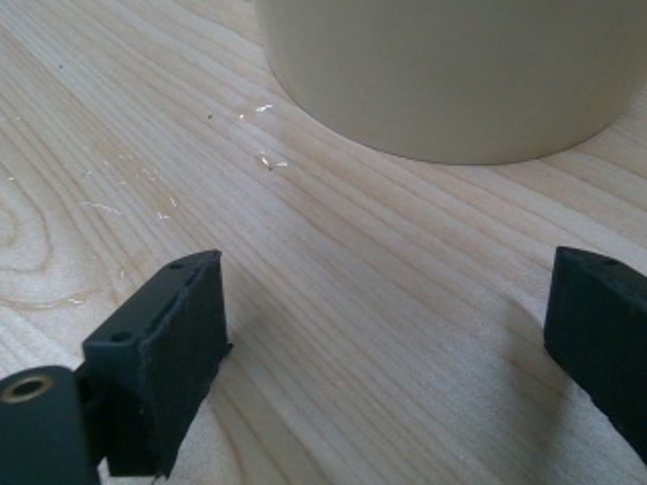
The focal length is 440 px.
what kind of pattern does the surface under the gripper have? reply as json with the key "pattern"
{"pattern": "wood grain"}

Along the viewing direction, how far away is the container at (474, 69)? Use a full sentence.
Seen from the camera, the container at (474, 69) lies at a depth of 9.8 centimeters.

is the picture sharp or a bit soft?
a bit soft and grainy

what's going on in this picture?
two dark gripper fingers are held open over a light wood-grain surface, with the rounded base of a beige object behind them and a few small shiny bits or wet-looking marks off to the left.

